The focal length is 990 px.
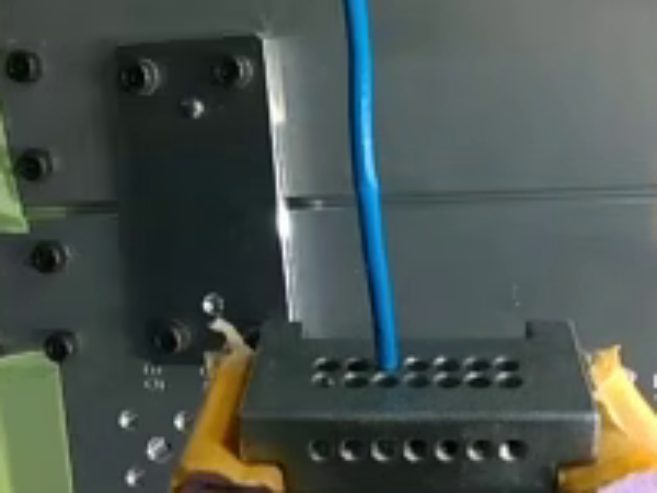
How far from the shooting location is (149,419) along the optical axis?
0.329 metres

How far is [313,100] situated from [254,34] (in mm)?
26

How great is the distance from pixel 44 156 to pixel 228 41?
0.075 metres

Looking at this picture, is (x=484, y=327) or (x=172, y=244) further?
(x=172, y=244)

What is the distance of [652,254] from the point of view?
0.265 metres

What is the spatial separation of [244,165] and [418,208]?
0.054 m

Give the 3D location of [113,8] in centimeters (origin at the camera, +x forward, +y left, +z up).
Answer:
(30.4, 6.4, 7.2)

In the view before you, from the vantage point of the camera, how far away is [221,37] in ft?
0.951

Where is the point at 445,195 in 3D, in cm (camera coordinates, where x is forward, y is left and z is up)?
(28.1, -3.3, 1.5)

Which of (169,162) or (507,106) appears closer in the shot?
(507,106)

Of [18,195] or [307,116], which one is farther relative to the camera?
[18,195]

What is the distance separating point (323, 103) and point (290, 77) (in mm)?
12

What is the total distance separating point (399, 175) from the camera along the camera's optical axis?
0.284 m

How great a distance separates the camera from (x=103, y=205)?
0.319 meters

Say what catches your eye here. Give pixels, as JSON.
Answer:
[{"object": "dark holed block", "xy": [422, 399]}]

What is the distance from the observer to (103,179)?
31.7cm

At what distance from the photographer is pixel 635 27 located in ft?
0.837

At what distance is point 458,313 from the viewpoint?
0.286 metres
